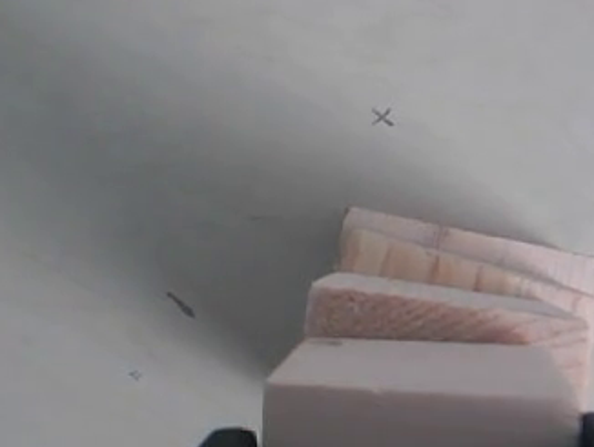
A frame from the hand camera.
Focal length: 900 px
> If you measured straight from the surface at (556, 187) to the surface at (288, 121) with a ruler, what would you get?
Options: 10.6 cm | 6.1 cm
10.6 cm
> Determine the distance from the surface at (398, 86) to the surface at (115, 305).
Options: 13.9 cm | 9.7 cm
13.9 cm
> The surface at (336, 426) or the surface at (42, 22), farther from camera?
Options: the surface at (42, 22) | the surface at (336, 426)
the surface at (42, 22)
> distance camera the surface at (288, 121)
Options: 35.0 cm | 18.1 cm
35.0 cm
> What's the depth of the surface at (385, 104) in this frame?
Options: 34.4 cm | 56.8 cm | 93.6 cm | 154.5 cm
34.4 cm
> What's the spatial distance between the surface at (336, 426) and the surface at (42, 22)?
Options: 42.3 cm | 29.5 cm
29.5 cm
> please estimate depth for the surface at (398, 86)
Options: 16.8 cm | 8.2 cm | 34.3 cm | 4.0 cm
34.3 cm
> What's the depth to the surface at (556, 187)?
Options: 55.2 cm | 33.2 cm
33.2 cm
